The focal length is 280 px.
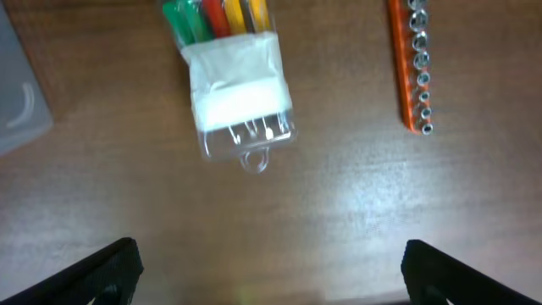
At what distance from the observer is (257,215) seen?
249 mm

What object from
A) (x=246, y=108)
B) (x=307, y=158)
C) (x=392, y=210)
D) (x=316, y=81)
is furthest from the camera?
(x=392, y=210)

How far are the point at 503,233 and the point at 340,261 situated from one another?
163 mm

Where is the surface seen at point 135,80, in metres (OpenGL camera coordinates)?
(-0.100, 0.053, -0.206)

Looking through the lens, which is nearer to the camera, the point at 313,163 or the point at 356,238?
the point at 313,163

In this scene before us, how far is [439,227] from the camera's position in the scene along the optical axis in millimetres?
262

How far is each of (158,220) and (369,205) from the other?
191 millimetres

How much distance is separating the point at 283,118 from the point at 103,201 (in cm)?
17.5

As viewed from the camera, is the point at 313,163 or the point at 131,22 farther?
the point at 313,163

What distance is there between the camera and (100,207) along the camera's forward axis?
9.41 inches

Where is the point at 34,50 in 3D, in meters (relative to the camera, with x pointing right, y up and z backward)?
(-0.169, 0.073, -0.196)

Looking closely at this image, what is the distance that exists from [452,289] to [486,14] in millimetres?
222

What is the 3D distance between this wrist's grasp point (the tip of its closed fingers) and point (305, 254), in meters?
0.185

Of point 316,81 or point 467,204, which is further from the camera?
point 467,204

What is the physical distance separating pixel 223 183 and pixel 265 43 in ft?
0.395

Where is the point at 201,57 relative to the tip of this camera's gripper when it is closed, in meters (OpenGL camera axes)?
(-0.041, 0.092, -0.073)

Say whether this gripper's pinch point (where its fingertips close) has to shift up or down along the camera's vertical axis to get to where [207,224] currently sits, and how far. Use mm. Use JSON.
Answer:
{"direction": "down", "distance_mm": 31}

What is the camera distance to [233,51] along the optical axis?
170mm

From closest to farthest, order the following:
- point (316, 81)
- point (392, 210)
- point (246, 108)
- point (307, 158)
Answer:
point (246, 108), point (316, 81), point (307, 158), point (392, 210)

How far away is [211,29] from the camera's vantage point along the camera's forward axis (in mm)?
175

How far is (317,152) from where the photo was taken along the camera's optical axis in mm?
231

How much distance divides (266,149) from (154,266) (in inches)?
6.23

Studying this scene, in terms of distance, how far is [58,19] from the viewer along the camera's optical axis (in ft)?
0.625

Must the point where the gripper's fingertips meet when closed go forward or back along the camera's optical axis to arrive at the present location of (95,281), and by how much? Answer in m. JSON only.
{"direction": "back", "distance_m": 0.023}

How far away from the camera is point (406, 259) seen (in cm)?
9.3

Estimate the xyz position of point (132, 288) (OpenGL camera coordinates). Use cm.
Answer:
(-4.6, -4.6, -9.2)

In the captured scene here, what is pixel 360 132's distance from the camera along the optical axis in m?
0.227
